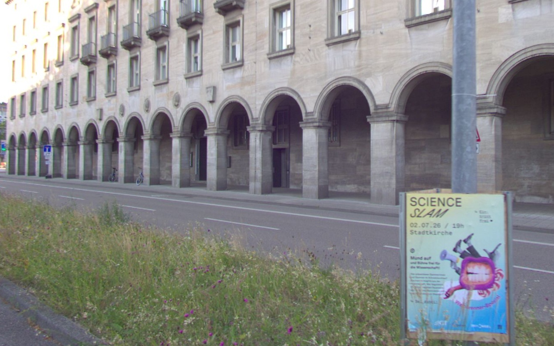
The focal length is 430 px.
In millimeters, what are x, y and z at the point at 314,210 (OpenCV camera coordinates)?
(1432, 1342, 16285)

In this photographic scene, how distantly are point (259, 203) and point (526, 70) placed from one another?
1168 centimetres

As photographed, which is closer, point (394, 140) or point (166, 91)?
point (394, 140)

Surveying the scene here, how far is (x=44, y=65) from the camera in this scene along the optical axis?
44209mm

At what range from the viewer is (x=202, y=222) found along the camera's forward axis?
12066 mm

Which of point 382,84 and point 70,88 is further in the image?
point 70,88

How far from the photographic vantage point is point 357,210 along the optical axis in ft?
49.8

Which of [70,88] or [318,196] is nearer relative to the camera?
[318,196]

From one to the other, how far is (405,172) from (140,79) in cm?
2055

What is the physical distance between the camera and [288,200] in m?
18.8

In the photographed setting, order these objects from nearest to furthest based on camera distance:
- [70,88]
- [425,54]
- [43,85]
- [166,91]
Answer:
[425,54], [166,91], [70,88], [43,85]

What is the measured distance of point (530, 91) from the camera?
50.3ft

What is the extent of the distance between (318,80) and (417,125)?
15.7ft

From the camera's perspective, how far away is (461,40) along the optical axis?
273cm

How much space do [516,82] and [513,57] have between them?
3.55 metres

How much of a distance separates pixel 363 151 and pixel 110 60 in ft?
72.1

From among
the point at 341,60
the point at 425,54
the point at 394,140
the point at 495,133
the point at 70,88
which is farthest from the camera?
the point at 70,88

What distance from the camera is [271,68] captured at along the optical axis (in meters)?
20.4

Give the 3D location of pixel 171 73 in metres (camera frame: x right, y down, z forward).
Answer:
(-6.44, -5.99, 26.97)

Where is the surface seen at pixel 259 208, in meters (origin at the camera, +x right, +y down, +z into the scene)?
(-0.62, 1.32, 16.64)

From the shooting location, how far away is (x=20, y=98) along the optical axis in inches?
1947

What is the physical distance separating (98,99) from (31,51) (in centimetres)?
1814

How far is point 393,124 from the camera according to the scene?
15.7m
